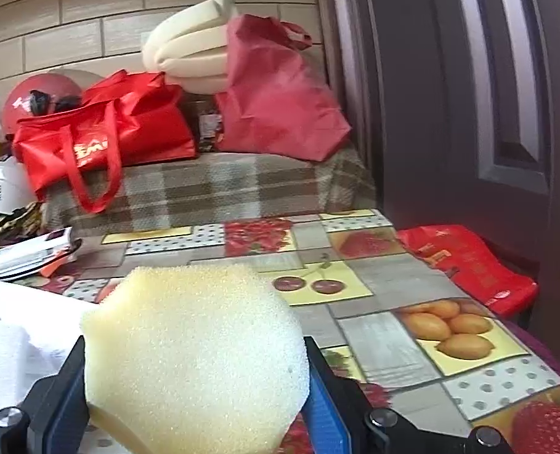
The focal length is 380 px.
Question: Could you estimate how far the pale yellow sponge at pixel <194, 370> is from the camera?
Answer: The pale yellow sponge at pixel <194, 370> sits about 9.5 centimeters away.

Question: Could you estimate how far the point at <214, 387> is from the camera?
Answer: The point at <214, 387> sits about 9.4 centimeters away.

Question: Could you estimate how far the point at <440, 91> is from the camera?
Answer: The point at <440, 91> sits about 79.5 centimeters away.

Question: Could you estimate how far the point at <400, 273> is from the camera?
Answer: The point at <400, 273> sits about 45.7 centimeters away.

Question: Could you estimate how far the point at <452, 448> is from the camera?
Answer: The point at <452, 448> sits about 7.3 centimeters away.

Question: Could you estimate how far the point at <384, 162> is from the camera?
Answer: The point at <384, 162> sits about 80.8 centimeters away.

